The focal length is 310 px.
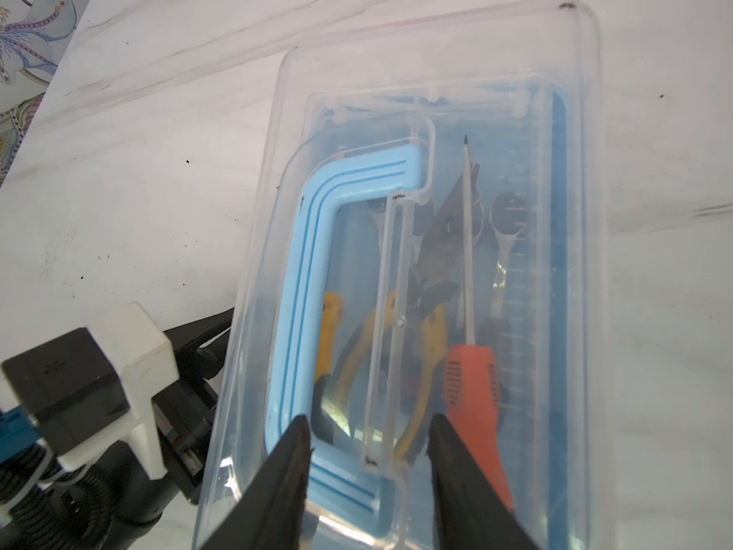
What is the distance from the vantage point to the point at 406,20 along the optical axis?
28.0 centimetres

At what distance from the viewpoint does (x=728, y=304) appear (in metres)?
0.185

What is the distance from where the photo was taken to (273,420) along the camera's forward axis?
0.123 metres

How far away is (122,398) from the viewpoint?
0.130 m

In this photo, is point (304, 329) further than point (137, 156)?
No

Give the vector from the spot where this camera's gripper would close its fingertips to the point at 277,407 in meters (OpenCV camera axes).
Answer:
(-0.034, 0.002, 0.026)

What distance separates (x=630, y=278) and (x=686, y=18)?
186 millimetres

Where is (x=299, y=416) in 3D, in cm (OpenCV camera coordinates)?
(-2.0, 3.9, 9.3)

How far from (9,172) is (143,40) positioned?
0.259 meters

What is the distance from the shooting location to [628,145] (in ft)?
0.696

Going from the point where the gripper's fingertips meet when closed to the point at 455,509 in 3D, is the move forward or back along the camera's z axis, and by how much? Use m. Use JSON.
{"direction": "back", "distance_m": 0.026}

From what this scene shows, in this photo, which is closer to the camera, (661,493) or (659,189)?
(661,493)

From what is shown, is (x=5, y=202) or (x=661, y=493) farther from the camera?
(x=5, y=202)

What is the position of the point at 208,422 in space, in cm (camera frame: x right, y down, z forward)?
(-9.2, 7.9, 18.2)

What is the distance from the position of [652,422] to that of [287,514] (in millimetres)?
221

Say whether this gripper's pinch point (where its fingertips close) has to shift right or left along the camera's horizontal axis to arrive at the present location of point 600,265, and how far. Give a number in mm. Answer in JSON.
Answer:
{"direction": "right", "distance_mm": 153}

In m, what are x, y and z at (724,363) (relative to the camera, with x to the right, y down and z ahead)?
(0.208, 0.048, 0.181)

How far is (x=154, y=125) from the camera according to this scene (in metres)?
0.353

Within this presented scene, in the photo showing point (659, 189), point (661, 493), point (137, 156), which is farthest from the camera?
point (137, 156)

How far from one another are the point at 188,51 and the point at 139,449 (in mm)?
402

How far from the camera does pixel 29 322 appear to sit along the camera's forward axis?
357 millimetres

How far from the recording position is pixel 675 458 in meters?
0.182

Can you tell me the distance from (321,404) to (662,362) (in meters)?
0.208

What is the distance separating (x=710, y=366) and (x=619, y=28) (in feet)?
0.754

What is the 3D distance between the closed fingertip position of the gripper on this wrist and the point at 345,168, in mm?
95

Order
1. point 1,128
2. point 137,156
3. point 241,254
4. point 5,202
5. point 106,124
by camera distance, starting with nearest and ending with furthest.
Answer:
1. point 241,254
2. point 137,156
3. point 106,124
4. point 5,202
5. point 1,128

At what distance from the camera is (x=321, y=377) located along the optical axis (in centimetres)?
12.9
